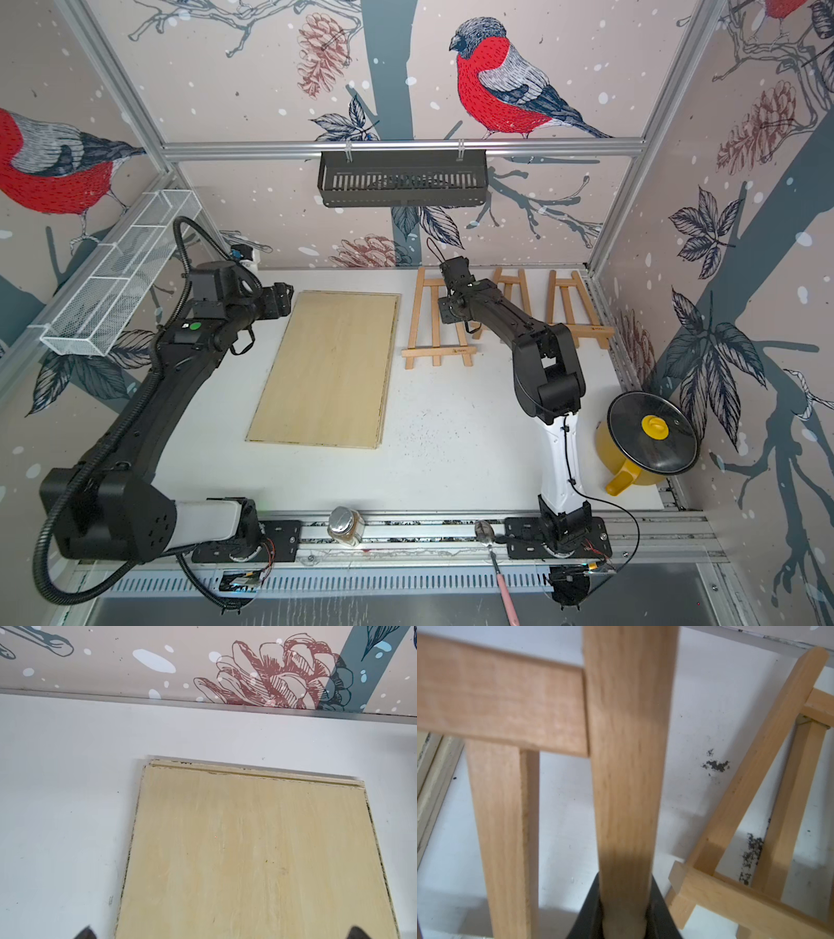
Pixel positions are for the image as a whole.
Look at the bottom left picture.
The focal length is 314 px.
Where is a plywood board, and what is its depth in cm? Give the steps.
Location: (253, 877)
Endpoints: (119, 902), (398, 931)
Apparent size = sqrt((398 - 119)^2 + (931 - 902)^2) = 281 px
Physical size ≈ 29.7 cm
Depth = focal length * physical size / apparent size = 314 * 29.7 / 281 = 33.2 cm
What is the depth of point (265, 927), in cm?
32.4
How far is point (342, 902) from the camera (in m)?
0.346
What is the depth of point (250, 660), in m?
0.475
